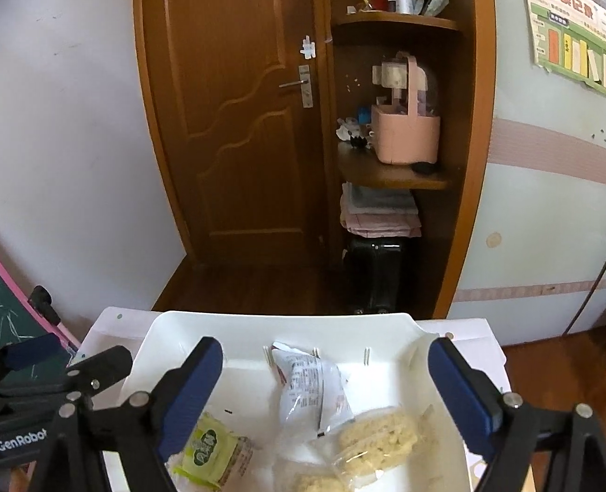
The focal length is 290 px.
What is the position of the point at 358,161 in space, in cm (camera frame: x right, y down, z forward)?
(16.2, -25.2, 81.2)

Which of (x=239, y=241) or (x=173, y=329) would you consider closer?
(x=173, y=329)

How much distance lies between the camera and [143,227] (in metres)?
1.232

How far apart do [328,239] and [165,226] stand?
884 millimetres

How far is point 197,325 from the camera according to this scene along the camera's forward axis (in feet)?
1.009

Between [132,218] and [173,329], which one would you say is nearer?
[173,329]

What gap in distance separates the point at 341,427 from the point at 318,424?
2.4cm

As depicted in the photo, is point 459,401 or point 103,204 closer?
point 459,401

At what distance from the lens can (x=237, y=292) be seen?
144.0 cm

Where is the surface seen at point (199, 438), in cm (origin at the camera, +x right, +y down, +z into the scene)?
(-9.9, 17.2, 20.4)

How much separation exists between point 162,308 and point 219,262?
1.525 ft

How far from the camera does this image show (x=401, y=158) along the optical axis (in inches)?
29.19

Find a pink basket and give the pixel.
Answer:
(406,131)

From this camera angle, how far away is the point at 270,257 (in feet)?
5.246

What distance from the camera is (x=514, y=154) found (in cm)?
52.9

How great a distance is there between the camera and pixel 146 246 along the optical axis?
4.107ft

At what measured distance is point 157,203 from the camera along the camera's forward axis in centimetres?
134.2

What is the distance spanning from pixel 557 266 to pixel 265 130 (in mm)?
1297
